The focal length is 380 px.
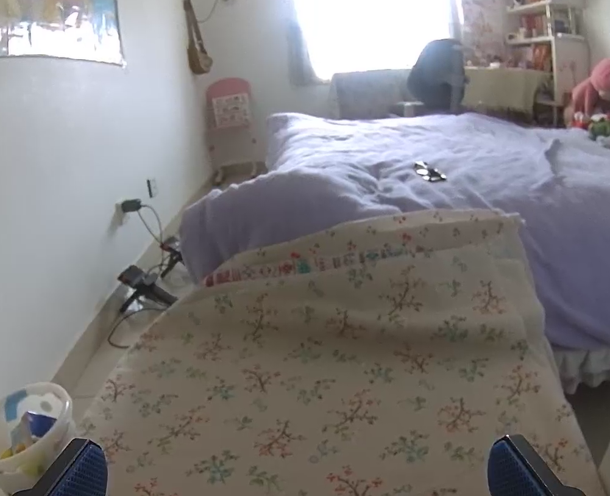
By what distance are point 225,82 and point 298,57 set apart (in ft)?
2.029

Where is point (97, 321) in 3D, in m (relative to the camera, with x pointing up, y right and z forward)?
(-0.215, -0.645, 1.122)

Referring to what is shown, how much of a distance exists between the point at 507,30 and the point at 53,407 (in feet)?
12.860

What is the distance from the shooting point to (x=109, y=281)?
49.26 inches

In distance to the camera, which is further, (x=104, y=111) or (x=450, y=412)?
(x=104, y=111)

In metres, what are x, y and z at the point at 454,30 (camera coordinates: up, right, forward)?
(1.907, 1.277, 2.979)

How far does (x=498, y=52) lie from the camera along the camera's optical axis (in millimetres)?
2967

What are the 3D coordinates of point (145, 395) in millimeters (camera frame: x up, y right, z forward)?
(-195, -217, 490)

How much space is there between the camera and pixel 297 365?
527 mm

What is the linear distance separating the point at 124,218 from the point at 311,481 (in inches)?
52.24

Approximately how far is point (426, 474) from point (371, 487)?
0.056 m

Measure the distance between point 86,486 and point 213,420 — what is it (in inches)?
15.65

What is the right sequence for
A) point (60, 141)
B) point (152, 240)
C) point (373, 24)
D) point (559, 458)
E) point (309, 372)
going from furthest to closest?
1. point (373, 24)
2. point (152, 240)
3. point (60, 141)
4. point (309, 372)
5. point (559, 458)

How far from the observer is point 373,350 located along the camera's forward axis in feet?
1.762

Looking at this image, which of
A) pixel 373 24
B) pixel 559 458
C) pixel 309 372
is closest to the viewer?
pixel 559 458

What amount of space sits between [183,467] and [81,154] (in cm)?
112.8

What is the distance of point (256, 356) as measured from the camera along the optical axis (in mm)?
554

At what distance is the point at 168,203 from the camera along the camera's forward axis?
1897 millimetres

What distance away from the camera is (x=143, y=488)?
345 mm

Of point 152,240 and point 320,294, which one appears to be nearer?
point 320,294

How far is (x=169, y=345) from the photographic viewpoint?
1.956 ft

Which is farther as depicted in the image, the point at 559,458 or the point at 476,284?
the point at 476,284

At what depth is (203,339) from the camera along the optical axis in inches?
23.75
